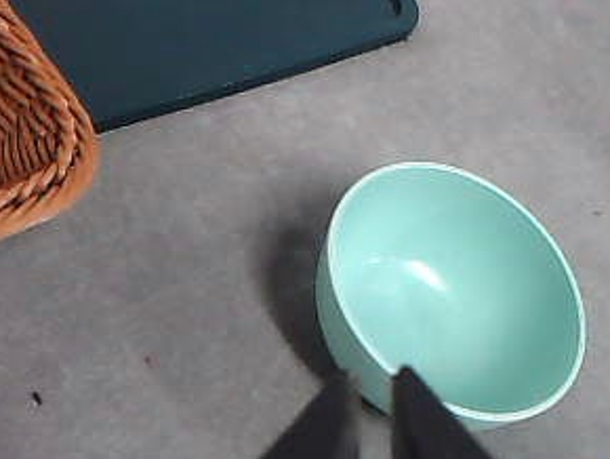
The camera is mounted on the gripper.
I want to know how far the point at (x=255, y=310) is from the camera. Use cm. approximately 41.6 centimetres
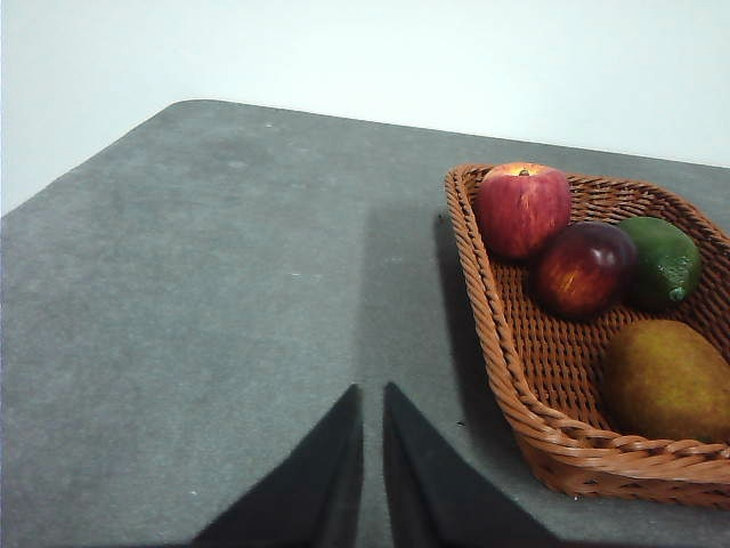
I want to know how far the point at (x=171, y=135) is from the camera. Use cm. approximately 58.1 centimetres
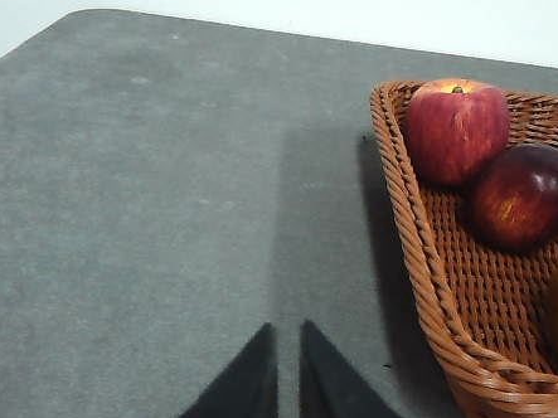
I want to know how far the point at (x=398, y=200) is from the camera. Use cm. approximately 29.4 centimetres
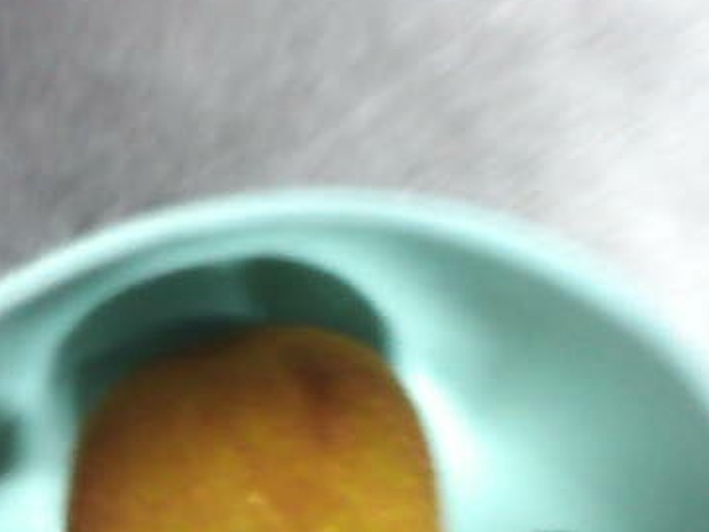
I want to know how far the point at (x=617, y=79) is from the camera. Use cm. approximately 15.3 centimetres
